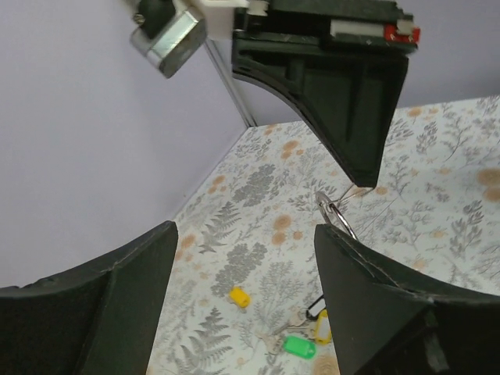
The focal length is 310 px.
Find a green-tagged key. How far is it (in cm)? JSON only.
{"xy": [295, 345], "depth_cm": 41.6}
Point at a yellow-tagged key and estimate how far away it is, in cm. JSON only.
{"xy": [238, 296], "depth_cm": 51.9}
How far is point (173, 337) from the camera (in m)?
0.525
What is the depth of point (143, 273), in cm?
10.1
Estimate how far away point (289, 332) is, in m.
0.437
